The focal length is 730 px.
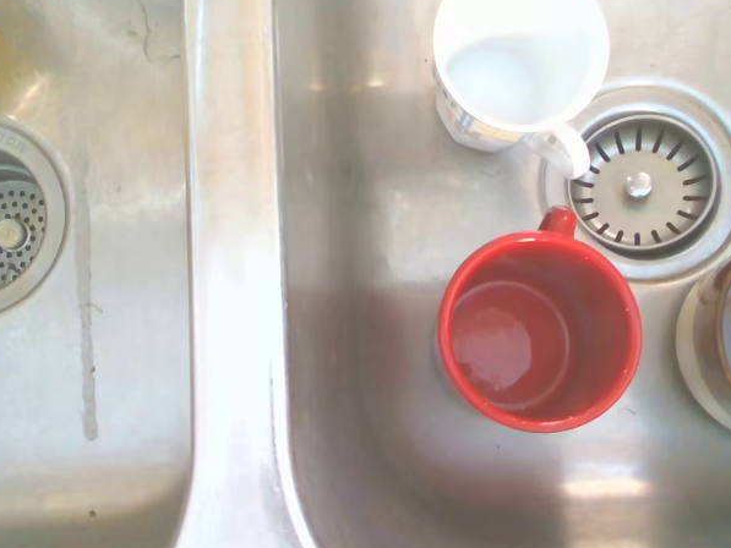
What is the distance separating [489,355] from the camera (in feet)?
1.42

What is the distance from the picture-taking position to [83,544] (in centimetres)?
43.3

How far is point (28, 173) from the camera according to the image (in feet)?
1.50

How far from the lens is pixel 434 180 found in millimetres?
447

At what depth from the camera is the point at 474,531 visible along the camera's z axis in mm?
410

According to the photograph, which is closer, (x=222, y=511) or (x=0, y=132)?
(x=222, y=511)

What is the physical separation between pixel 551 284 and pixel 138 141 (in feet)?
0.86

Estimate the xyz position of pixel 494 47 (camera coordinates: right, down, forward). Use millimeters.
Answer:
(73, -129, 420)

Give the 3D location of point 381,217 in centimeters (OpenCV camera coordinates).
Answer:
(1.0, -3.5, 44.5)

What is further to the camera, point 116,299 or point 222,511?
point 116,299

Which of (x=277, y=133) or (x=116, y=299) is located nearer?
(x=277, y=133)

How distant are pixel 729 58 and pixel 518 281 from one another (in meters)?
0.19

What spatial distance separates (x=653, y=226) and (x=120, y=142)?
326mm

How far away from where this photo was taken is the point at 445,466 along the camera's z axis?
1.412 ft

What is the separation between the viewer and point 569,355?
42.1 cm

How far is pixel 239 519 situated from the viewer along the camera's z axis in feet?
0.75

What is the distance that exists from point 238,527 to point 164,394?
22.8cm

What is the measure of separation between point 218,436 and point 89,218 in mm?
265

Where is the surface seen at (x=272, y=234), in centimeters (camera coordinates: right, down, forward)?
(-3.0, -1.3, 24.0)

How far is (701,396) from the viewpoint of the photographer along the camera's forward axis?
0.40 metres

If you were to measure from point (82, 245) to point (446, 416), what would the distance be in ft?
0.79
